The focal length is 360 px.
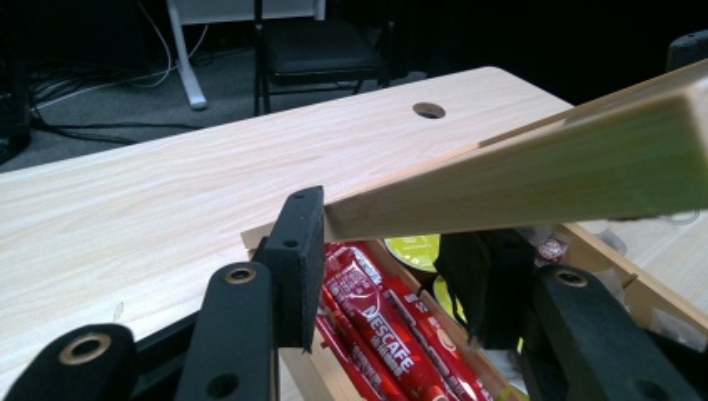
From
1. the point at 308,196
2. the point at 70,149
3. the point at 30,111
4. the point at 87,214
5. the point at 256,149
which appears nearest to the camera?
the point at 308,196

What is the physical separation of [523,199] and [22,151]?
5.837ft

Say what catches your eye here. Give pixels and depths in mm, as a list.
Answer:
- lid (533, 179): 50 mm

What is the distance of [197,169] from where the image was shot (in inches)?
15.66

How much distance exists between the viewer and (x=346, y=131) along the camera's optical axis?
0.48 m

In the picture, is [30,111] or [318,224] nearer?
[318,224]

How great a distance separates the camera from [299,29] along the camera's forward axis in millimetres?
1313

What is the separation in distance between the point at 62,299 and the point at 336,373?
0.23 m

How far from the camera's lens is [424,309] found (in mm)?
215

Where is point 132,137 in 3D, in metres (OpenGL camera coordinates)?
(-0.888, 0.252, -1.444)

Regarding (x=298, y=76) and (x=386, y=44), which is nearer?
(x=298, y=76)

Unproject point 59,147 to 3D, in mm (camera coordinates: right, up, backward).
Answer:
(-1111, 199, -1354)

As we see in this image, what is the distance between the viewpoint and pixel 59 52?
5.133ft

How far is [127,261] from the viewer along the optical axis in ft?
0.99

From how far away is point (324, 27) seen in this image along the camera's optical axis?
1.35 m

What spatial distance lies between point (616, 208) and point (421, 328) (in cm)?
17.6

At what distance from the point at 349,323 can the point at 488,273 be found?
0.14m

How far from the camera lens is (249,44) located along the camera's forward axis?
7.423ft
